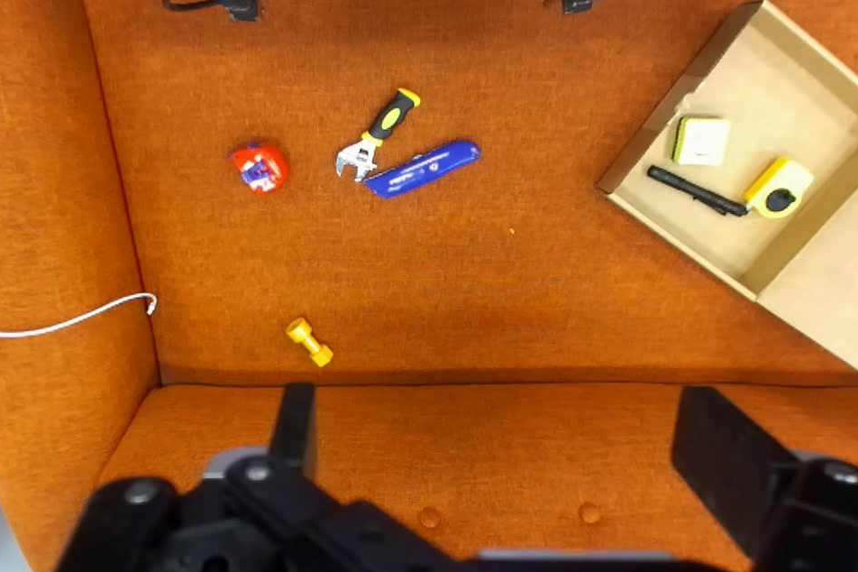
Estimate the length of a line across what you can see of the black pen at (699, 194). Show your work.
Actual size ≈ 13.5 cm
Edges: (646, 170), (745, 215)
Size in the image = sqrt((745 - 646)^2 + (215 - 170)^2) = 109 px
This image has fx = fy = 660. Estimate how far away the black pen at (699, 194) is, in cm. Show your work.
Depth = focal length * actual size / size in the image = 660 * 13.5 / 109 = 81.7 cm
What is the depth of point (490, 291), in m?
0.861
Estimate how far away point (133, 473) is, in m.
0.793
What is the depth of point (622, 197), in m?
0.810
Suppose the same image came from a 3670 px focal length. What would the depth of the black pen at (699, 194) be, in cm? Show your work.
Depth = focal length * actual size / size in the image = 3670 * 13.5 / 109 = 454.5 cm
